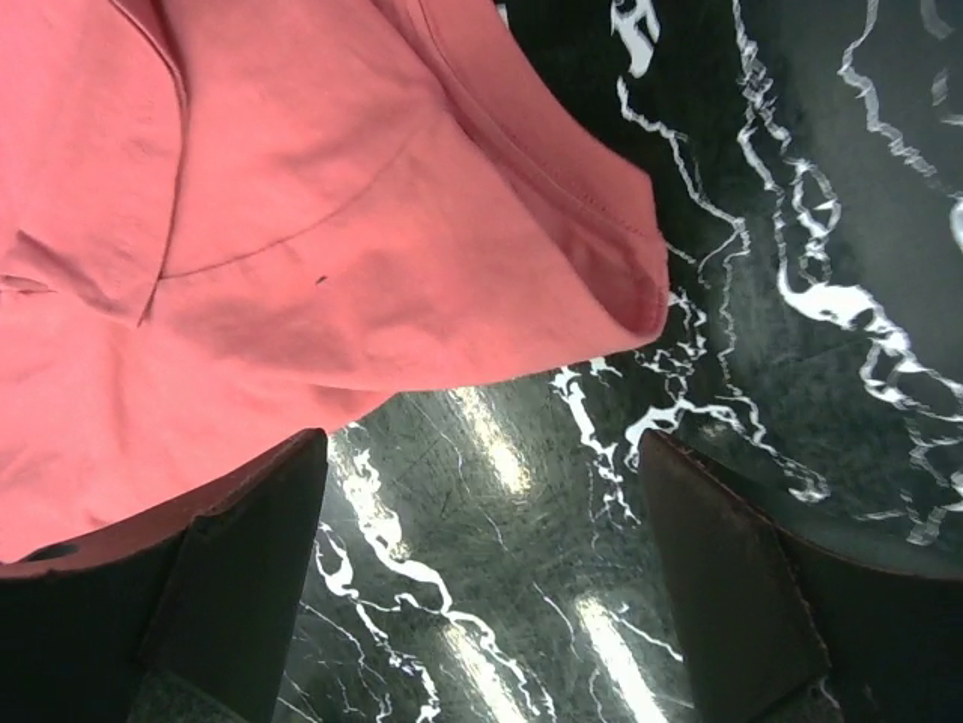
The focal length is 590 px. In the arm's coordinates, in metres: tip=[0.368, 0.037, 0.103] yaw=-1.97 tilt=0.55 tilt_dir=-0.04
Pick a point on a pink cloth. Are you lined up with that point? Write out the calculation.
Pink cloth: at (286, 214)
Where the gripper would land: (520, 362)
Gap right in the picture ≈ -0.098 m
Gap up in the picture ≈ 0.047 m
Picture right, in the arm's axes = (cos(yaw), sin(yaw)) = (cos(-1.97), sin(-1.97)) = (-0.389, -0.921)
Picture up, in the arm's axes = (-sin(yaw), cos(yaw)) = (0.921, -0.389)
Move = gap right · picture right + gap up · picture up = -0.098 · (-0.389, -0.921) + 0.047 · (0.921, -0.389) = (0.081, 0.072) m
Goal = tip + move = (0.368, 0.037) + (0.081, 0.072) = (0.449, 0.109) m
Length of the move = √(0.081² + 0.072²) = 0.108 m
Lined up (within 0.02 m)? 0.108 ≥ 0.02, so no
